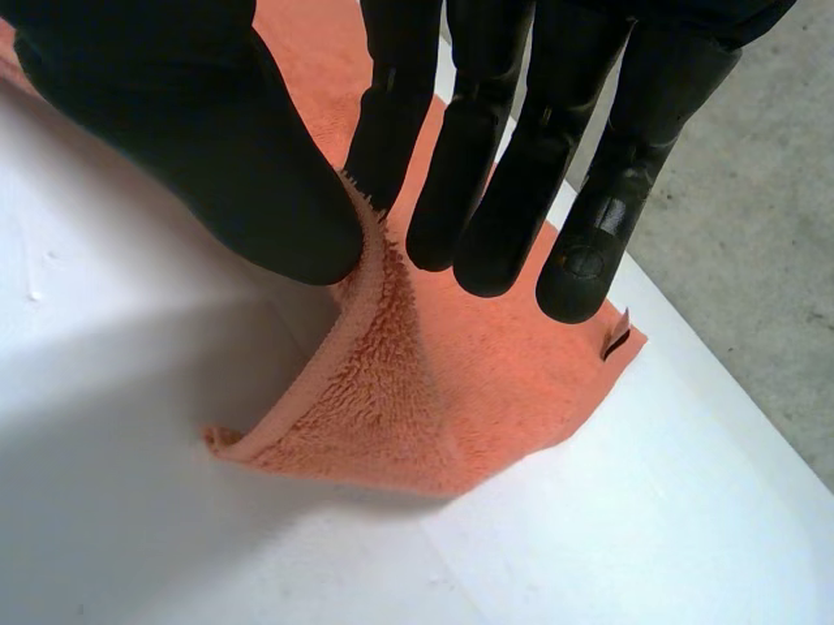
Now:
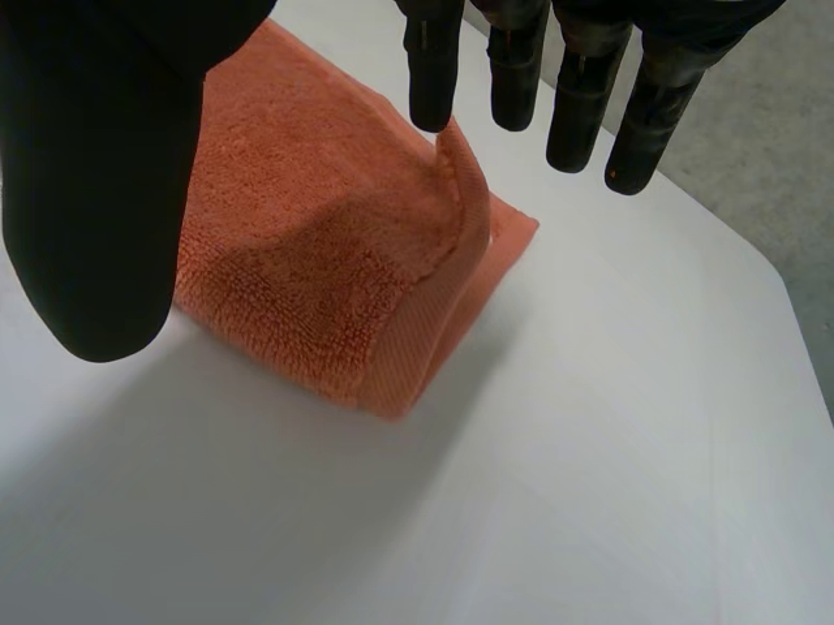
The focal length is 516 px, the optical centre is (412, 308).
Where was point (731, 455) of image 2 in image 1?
out of view
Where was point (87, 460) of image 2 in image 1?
out of view
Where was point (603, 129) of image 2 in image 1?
[710, 352]
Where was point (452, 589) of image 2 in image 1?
out of view
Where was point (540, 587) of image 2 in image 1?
out of view
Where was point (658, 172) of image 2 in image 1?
[757, 408]
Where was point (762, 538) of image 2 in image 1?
out of view
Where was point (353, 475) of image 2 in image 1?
out of view
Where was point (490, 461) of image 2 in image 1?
out of view
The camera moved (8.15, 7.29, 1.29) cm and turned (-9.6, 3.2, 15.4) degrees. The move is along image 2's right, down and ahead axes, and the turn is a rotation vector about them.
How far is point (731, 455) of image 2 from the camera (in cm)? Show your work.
Match in image 1: out of view, so can't triangulate
Estimated depth ≈ 30.8 cm
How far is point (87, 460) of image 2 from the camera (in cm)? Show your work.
Match in image 1: out of view, so can't triangulate
Estimated depth ≈ 14.0 cm
